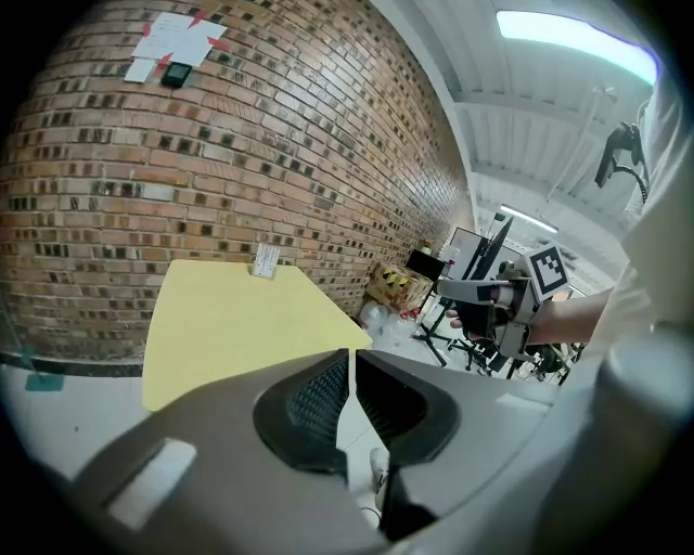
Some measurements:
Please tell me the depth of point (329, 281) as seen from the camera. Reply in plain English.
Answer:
I'd estimate 116.1 cm.
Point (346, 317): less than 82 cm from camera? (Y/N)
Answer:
Y
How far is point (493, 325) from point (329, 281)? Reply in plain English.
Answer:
Somewhere around 103.1 cm.
